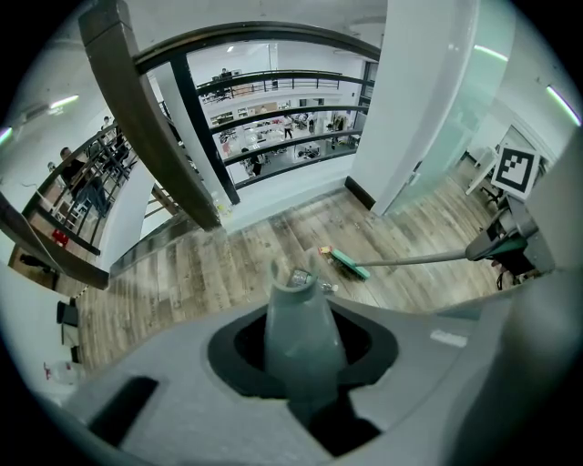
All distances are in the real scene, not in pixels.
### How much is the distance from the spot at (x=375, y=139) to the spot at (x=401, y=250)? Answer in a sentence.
distance from the spot at (x=375, y=139) to the spot at (x=401, y=250) is roughly 71.6 cm

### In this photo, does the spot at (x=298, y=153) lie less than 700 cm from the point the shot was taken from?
yep

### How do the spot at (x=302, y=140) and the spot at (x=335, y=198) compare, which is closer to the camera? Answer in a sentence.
Between the spot at (x=302, y=140) and the spot at (x=335, y=198), the one that comes first in depth is the spot at (x=302, y=140).

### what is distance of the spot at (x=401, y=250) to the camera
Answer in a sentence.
Along the camera's viewing axis, the spot at (x=401, y=250) is 77.9 cm out.

